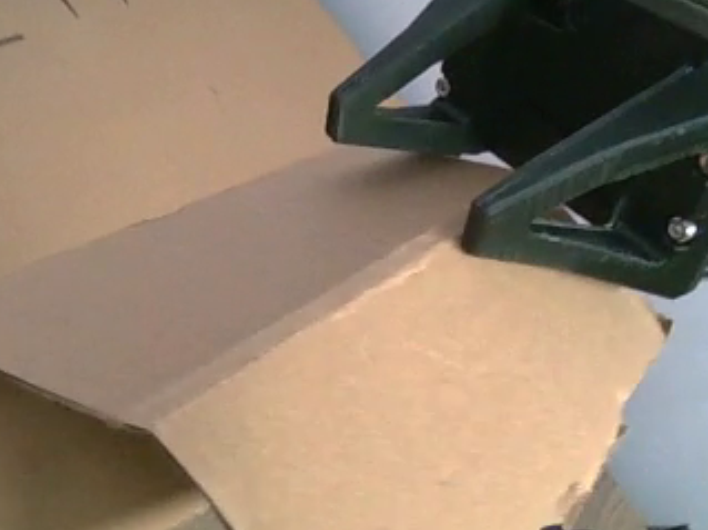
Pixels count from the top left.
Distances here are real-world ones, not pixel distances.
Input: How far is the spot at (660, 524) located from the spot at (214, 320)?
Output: 83.1 cm.
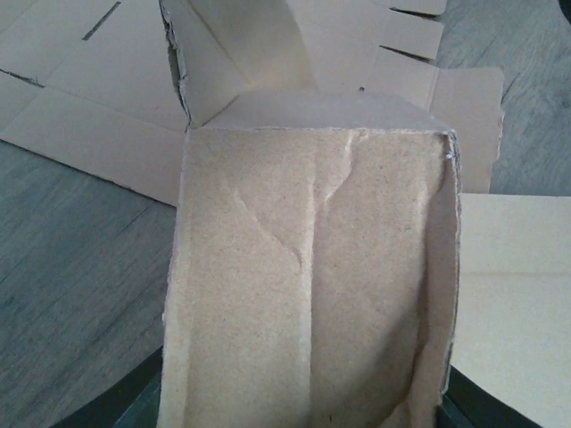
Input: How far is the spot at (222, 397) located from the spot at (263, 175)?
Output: 4.3 cm.
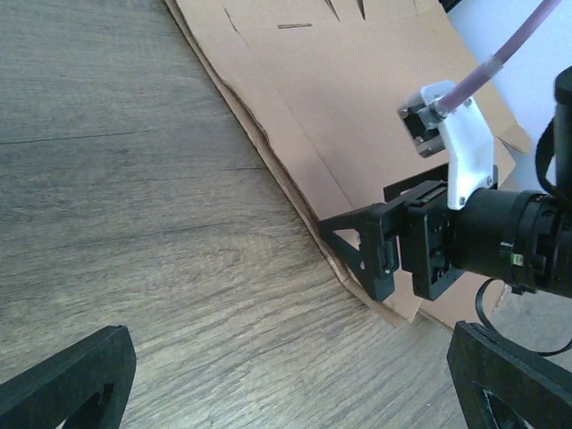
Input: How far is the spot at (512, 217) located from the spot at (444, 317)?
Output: 16.8 cm.
